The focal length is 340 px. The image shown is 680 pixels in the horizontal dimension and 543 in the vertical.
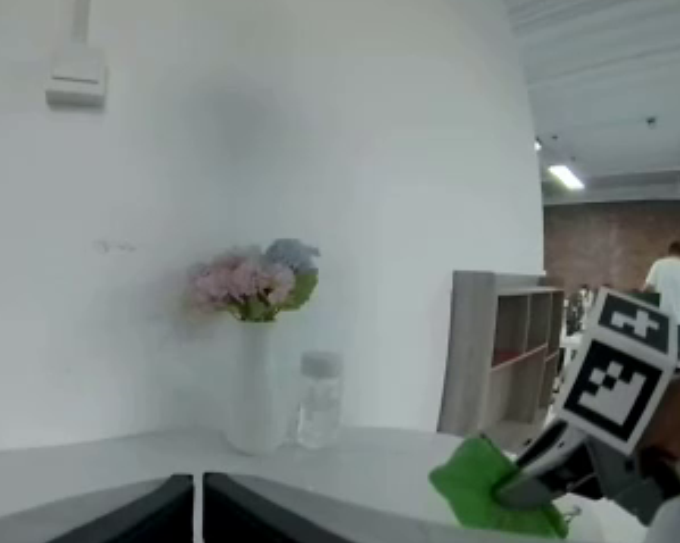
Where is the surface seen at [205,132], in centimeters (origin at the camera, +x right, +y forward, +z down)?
(-21.6, 54.8, -24.8)

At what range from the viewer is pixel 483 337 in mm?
1055

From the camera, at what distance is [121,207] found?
446mm

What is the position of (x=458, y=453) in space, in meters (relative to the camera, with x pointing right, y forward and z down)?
(0.125, 0.327, 0.171)

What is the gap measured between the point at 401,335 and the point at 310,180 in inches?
18.31

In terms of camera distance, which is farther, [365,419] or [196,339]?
[365,419]

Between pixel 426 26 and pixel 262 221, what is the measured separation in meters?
0.978

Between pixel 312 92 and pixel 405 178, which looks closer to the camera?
pixel 312 92

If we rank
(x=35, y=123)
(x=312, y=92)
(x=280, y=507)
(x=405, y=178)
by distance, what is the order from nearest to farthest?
(x=280, y=507), (x=35, y=123), (x=312, y=92), (x=405, y=178)

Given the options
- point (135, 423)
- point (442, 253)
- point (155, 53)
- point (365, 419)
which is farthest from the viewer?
point (442, 253)

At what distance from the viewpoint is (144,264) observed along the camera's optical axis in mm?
470

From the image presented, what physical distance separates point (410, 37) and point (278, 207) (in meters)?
0.781

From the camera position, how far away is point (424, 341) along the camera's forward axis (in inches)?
39.71

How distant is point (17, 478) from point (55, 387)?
147mm

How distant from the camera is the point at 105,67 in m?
0.391

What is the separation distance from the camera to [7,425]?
30.3 cm

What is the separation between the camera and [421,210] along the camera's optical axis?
0.989 meters

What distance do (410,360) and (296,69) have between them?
76.7cm

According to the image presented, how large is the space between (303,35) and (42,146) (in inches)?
23.85

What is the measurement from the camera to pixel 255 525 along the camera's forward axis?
0.070 meters

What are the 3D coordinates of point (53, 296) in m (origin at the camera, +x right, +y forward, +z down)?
(-0.397, 0.368, 0.029)

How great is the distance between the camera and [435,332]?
1.053 m

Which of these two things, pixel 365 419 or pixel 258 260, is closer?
pixel 258 260
